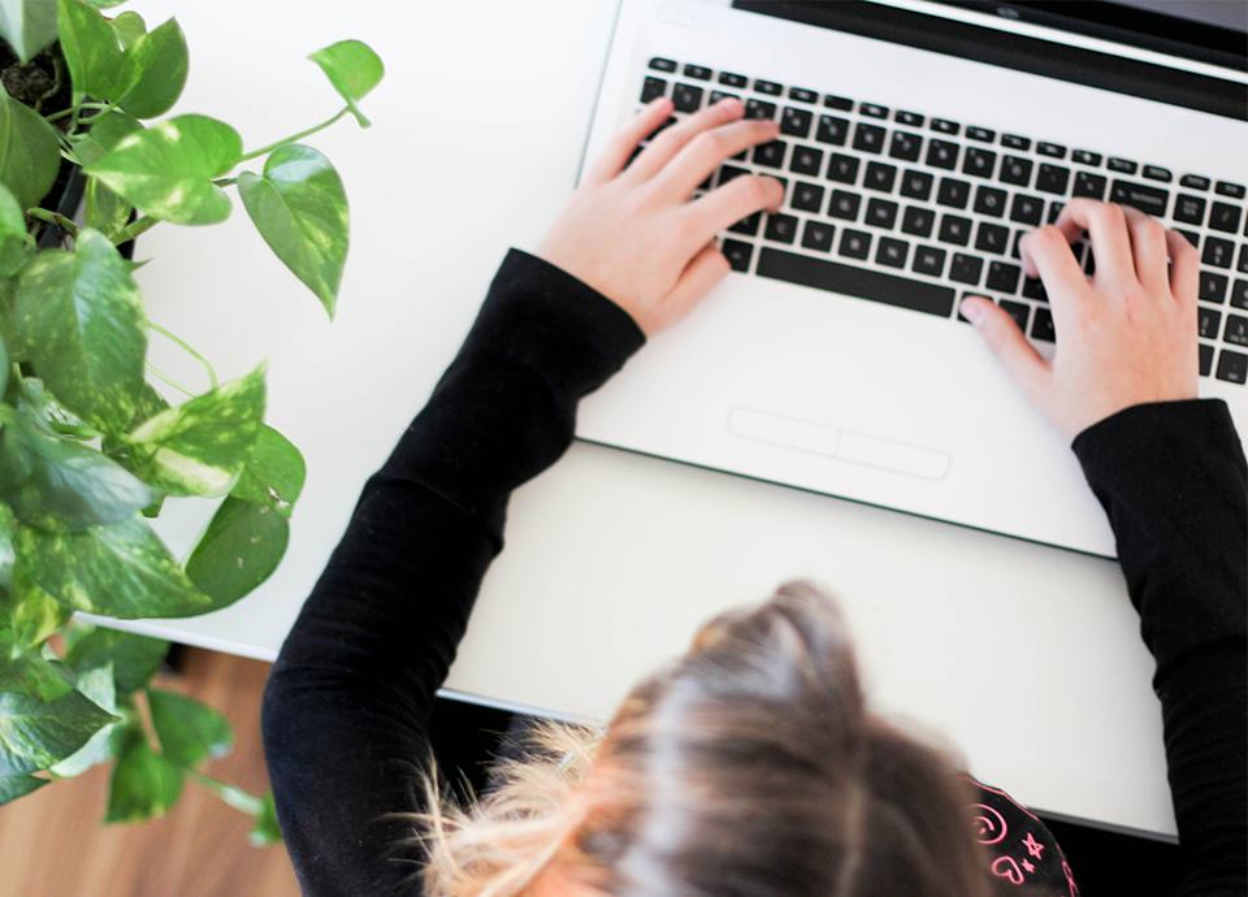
Q: Which one is more distant from the lens: the green leaf @ 83,328 or the black key @ 857,282? Reply in plain English.
A: Of the green leaf @ 83,328 and the black key @ 857,282, the one with the larger depth is the black key.
Q: Give me the range from the camera to the laptop trackpad. Reply in plain English.
A: The laptop trackpad is at a depth of 34.6 inches.
Q: I'd like to know the distance between the laptop trackpad @ 837,443 and the green leaf @ 83,328. Reply in plain English.
A: Between the laptop trackpad @ 837,443 and the green leaf @ 83,328, the distance is 15.0 inches.
Q: What's the distance from my viewpoint to the spot at pixel 449,273? Reply in plain English.
A: The distance between the camera and the spot at pixel 449,273 comes out to 35.3 inches.
Q: How far into the scene is the spot at pixel 1099,489, counting from the camera? Reply in plain English.
A: The z-distance from the camera to the spot at pixel 1099,489 is 34.6 inches.
Q: If I drew a straight line from the spot at pixel 449,273 to the black key @ 857,282, how long would it be? Reply in plain English.
A: A straight line from the spot at pixel 449,273 to the black key @ 857,282 would be 8.1 inches long.
Q: What distance separates the spot at pixel 1157,73 from the camera? Reply in plain English.
A: Measured from the camera, the spot at pixel 1157,73 is 35.1 inches away.
